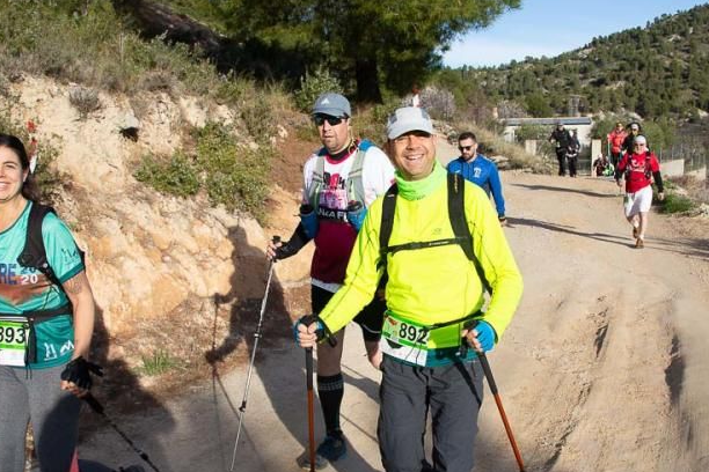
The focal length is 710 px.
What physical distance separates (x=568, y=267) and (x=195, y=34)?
13355 millimetres

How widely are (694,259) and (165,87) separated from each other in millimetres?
8402

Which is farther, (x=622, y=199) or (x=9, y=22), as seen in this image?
(x=622, y=199)

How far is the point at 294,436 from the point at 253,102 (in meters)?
8.70

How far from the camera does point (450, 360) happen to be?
352cm

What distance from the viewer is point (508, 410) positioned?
6.06 meters

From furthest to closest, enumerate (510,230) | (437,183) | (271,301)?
1. (510,230)
2. (271,301)
3. (437,183)

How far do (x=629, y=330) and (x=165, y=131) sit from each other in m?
6.89

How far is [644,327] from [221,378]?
447cm

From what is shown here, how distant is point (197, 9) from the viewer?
61.0ft

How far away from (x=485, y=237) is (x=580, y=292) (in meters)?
6.10

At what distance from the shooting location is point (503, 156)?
27.1 meters

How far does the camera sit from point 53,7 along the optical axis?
12.0m

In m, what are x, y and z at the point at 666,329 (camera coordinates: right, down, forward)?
(3.31, 0.98, 7.26)

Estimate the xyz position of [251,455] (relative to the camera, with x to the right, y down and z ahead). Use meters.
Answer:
(-0.78, 1.68, 5.42)

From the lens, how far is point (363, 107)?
19973 mm

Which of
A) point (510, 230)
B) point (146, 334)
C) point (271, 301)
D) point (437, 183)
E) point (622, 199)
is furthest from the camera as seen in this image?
point (622, 199)

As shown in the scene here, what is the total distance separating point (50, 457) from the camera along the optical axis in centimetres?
380

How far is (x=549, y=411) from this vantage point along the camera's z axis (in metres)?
5.90

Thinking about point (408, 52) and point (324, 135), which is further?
point (408, 52)

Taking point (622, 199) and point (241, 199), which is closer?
point (241, 199)

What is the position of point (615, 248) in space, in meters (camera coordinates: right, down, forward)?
(4.34, 0.20, 11.54)

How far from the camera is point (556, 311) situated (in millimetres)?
8481
